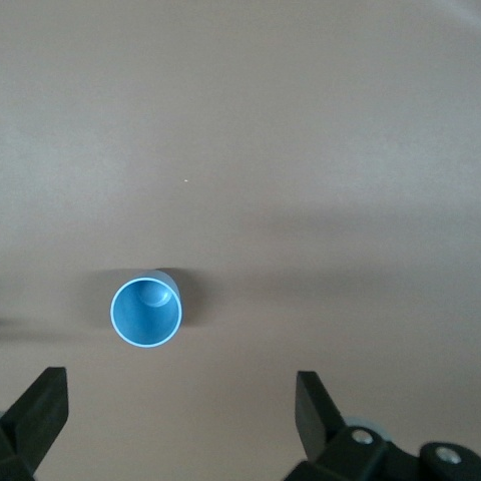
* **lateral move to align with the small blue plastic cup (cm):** 7.1 to the left
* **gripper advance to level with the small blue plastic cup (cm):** 35.5
